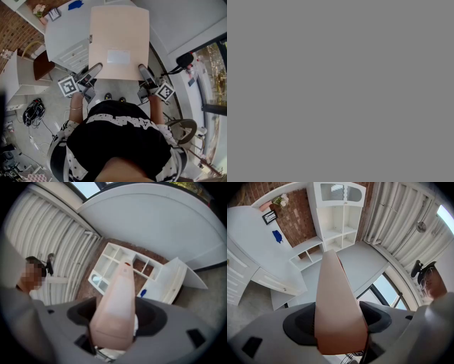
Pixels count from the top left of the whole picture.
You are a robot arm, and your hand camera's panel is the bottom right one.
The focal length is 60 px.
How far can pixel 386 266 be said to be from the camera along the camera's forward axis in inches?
50.00

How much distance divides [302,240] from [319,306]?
102.7 centimetres

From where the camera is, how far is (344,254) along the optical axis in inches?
54.03

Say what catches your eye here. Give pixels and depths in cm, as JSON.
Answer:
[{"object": "shelf", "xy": [336, 223], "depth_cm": 70.4}]

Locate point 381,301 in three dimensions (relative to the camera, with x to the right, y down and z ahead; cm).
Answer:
(101.3, 69.8, 115.5)

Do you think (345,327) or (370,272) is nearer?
(345,327)

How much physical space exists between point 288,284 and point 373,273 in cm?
141.0

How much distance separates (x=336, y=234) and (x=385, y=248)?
5.220 ft

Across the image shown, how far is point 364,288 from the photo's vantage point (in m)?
1.008

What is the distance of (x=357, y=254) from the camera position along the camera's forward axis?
139.9 centimetres

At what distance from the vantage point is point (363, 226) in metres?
1.220

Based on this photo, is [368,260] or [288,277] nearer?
[288,277]

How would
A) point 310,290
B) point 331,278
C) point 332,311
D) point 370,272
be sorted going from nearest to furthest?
point 332,311 → point 331,278 → point 310,290 → point 370,272

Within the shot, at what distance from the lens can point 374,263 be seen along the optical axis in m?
1.287

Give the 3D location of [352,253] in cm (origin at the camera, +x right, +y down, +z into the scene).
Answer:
(31.4, -50.5, 140.8)

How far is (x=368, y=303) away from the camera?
0.262 ft

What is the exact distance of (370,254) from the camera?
142.1cm

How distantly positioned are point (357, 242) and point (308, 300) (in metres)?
1.944
